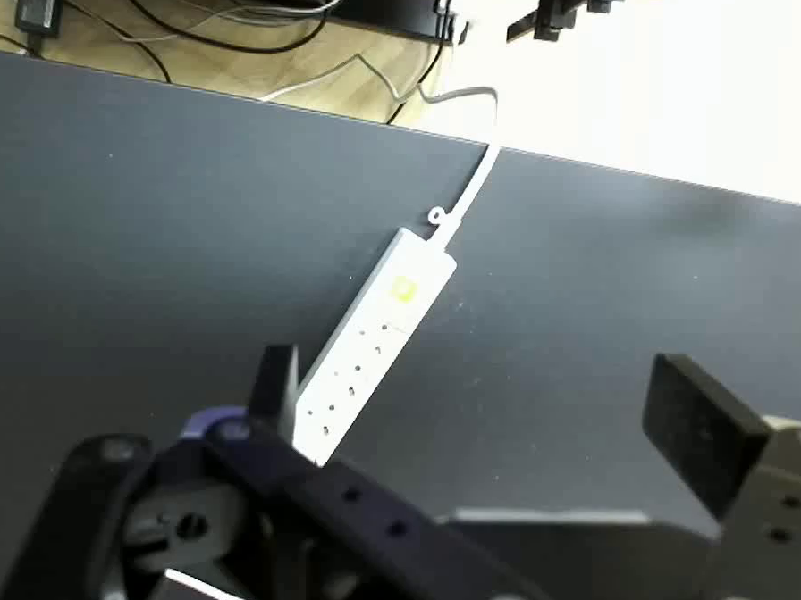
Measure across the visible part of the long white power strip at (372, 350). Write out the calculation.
Real size ≈ 5.5 cm
Edges: (337, 328), (392, 363)
Size in pixels = √((392 - 337)² + (363 - 328)²) = 65 px
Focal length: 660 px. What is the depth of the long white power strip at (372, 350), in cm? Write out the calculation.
Depth = focal length × real size / size in pixels = 660 × 5.5 / 65 = 55.8 cm
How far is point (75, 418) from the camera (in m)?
0.573
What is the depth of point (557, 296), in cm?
56.7
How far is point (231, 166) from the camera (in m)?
0.526
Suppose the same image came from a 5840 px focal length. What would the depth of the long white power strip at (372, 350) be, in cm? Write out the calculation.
Depth = focal length × real size / size in pixels = 5840 × 5.5 / 65 = 494.2 cm
